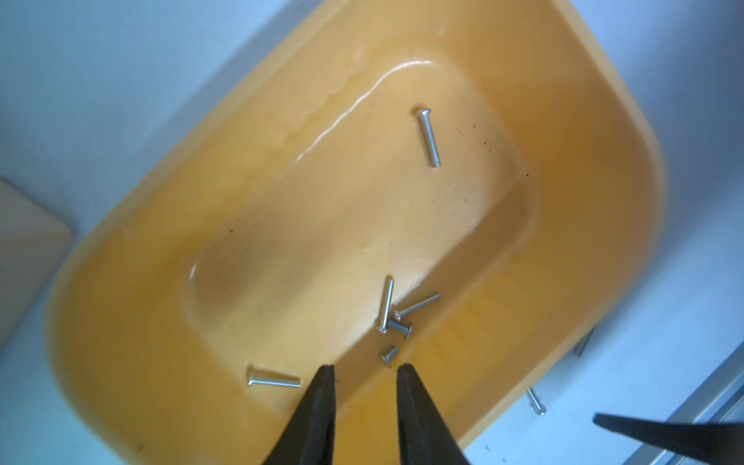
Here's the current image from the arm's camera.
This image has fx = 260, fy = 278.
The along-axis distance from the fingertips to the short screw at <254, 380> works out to 0.05 m.
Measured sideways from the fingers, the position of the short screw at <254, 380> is 0.07 m left.
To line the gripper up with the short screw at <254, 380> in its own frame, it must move 0.07 m down.
